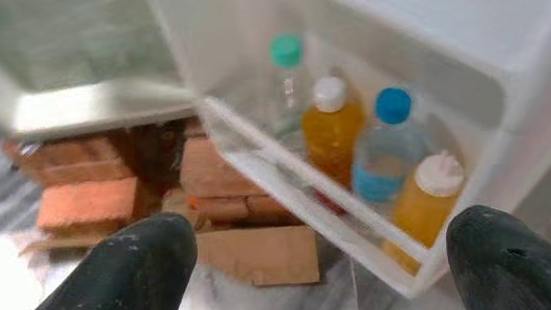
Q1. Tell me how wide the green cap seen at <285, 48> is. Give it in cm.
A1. 3.1

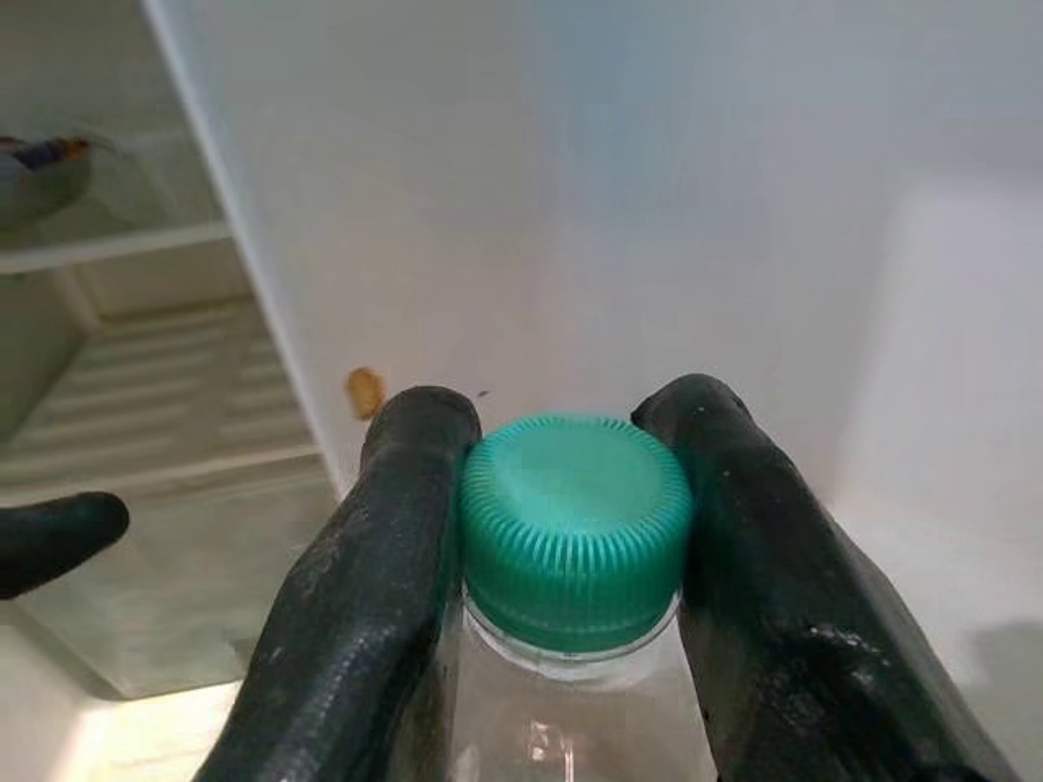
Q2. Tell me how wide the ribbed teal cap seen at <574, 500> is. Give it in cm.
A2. 2.5

